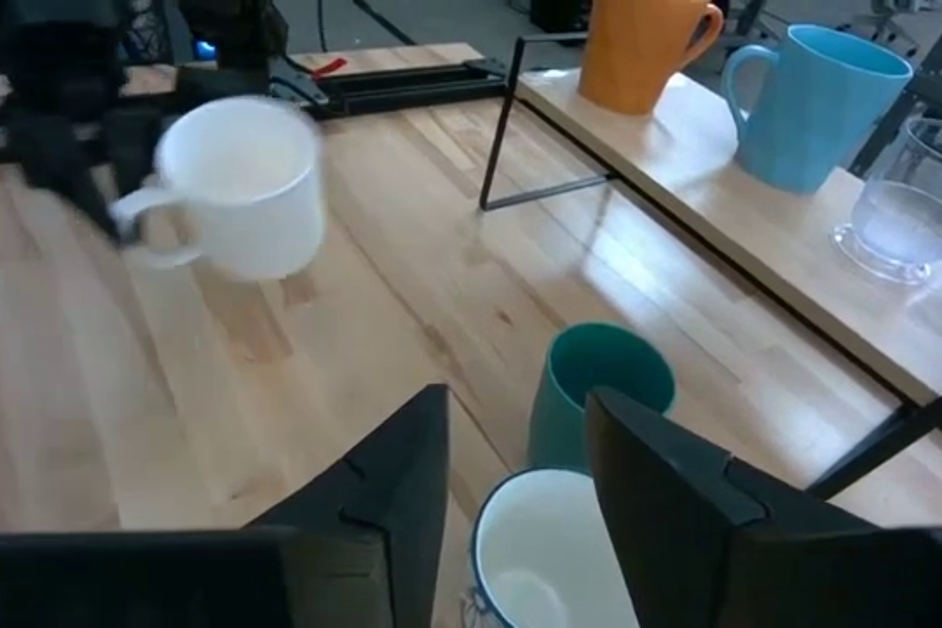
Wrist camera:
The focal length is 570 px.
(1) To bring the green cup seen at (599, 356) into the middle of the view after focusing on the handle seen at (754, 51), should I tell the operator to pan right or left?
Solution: Left.
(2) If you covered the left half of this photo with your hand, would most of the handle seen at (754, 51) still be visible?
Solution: Yes.
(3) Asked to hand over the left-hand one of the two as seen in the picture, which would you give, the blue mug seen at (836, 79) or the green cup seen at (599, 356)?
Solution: The green cup.
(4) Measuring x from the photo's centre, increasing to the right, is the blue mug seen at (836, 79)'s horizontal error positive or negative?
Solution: Positive.
